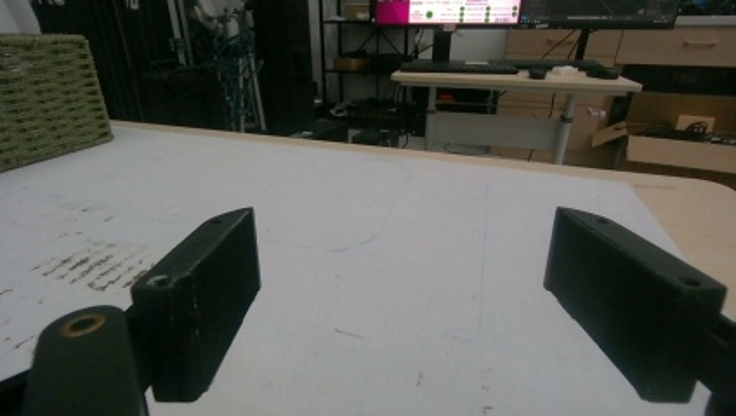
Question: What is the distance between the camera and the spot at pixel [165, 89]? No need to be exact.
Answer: approximately 1.8 meters

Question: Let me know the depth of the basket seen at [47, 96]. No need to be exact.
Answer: approximately 0.4 meters

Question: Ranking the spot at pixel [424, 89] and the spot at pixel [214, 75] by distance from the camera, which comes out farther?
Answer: the spot at pixel [424, 89]

